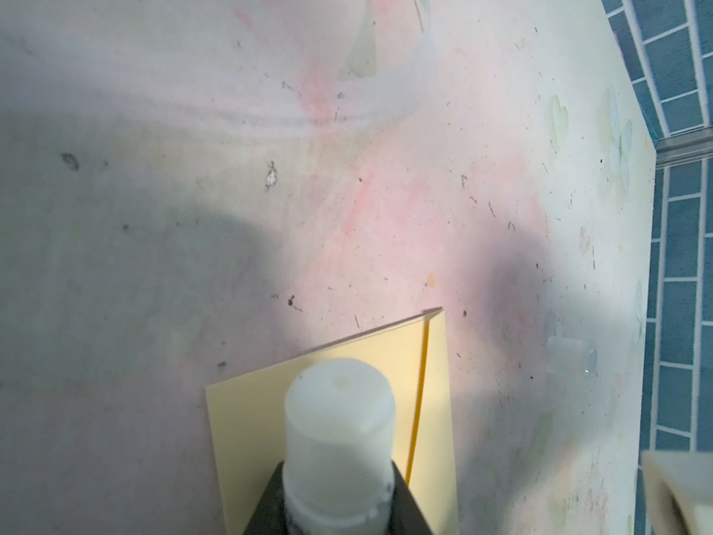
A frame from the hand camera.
**Question:** Less than 30 cm between the lens and the spot at (377, 244)?
**Answer:** yes

**Question:** The spot at (220, 175) is how far from the camera? Answer in centimetres.
**Answer:** 8.6 cm

**Question:** Of the two, the spot at (34, 464) and the spot at (350, 12), which one is farther back?
**Answer:** the spot at (350, 12)

